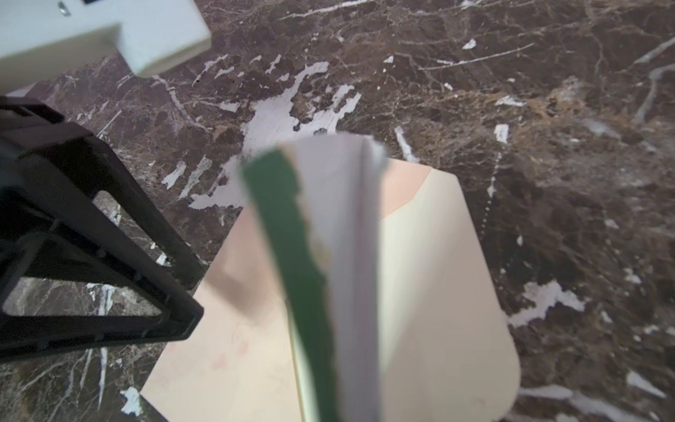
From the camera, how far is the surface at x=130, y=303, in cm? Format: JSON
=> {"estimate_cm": 21.2}
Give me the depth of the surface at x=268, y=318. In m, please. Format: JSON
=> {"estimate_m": 0.166}
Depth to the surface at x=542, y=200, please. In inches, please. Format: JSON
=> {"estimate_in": 5.4}
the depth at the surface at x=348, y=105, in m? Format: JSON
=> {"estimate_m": 0.212}
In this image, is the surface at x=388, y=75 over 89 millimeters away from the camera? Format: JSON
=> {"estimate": true}
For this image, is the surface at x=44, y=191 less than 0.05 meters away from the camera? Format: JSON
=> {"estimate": false}
